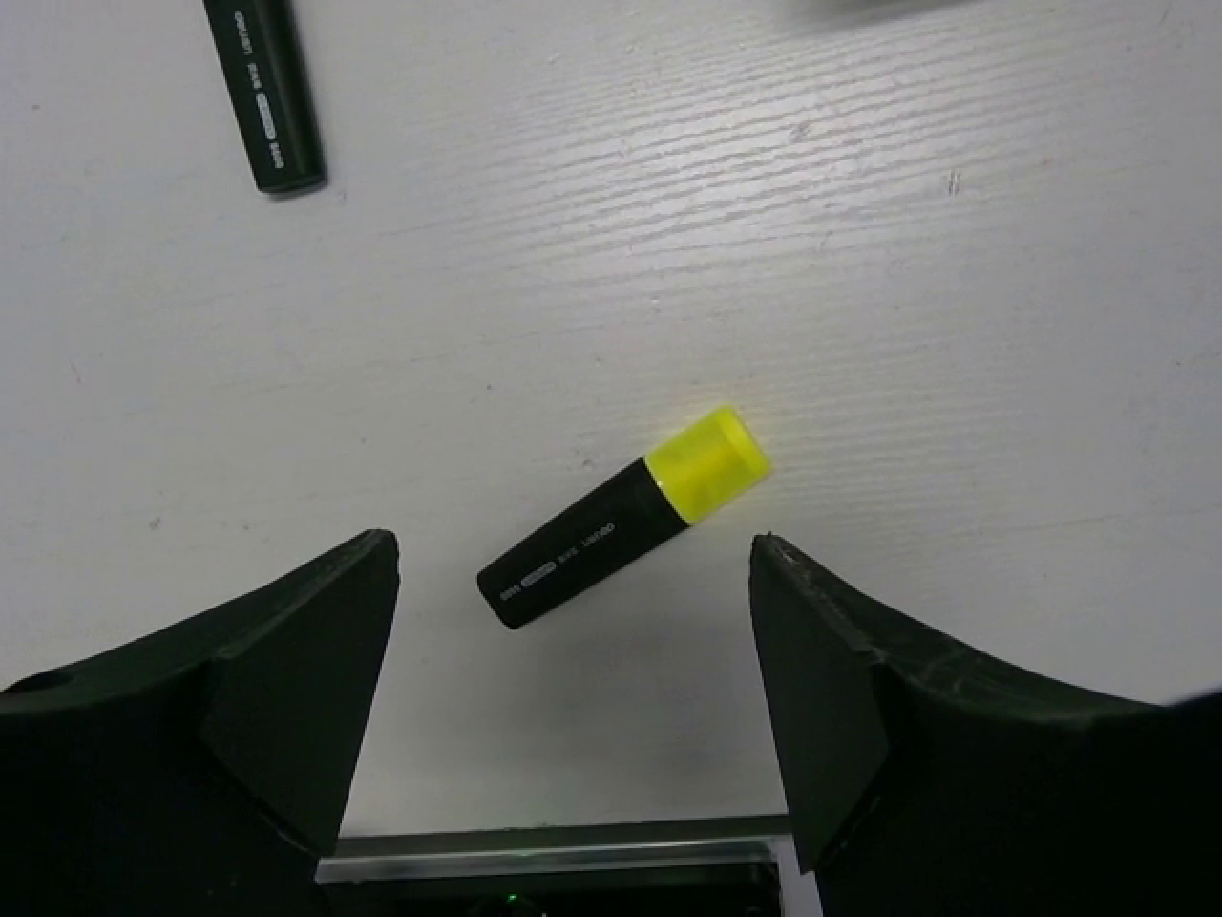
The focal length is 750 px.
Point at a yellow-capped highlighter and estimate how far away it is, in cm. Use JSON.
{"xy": [711, 463], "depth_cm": 23.4}
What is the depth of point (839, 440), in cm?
24.1
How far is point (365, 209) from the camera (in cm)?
25.4
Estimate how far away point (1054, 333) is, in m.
0.23
